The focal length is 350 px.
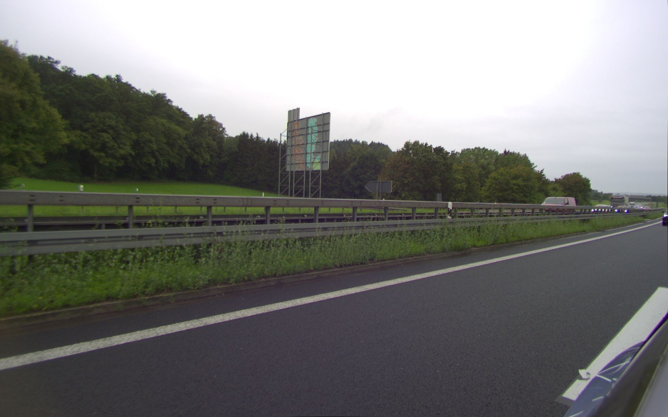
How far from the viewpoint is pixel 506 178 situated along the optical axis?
69.5m

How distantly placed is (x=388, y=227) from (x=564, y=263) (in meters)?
4.60

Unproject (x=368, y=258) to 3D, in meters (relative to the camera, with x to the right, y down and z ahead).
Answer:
(0.95, 1.24, 8.35)

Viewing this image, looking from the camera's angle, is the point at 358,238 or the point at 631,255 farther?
the point at 631,255

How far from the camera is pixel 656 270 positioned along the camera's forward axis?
8160 mm

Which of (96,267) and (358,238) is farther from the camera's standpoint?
(358,238)

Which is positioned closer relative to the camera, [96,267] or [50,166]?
[96,267]

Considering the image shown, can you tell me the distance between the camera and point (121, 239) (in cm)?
545

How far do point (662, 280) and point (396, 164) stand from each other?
42.9 m

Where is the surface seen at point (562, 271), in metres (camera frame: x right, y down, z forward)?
(5.37, 1.48, 7.95)

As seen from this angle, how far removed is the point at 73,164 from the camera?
78673 mm

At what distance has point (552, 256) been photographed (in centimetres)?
1028

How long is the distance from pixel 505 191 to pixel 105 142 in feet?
287

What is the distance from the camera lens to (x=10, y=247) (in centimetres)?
461

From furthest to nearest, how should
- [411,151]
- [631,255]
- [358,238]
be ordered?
[411,151] > [631,255] > [358,238]

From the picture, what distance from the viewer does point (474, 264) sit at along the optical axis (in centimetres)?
880

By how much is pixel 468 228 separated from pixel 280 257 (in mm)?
8981

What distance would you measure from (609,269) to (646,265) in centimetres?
163

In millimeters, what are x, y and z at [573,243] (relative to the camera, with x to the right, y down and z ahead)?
(10003, 1522, 14172)

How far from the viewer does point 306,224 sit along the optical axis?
25.6 feet

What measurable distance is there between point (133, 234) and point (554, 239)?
57.4ft

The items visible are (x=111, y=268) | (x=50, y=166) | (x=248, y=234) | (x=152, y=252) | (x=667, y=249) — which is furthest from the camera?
(x=50, y=166)

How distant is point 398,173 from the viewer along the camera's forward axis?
4772cm
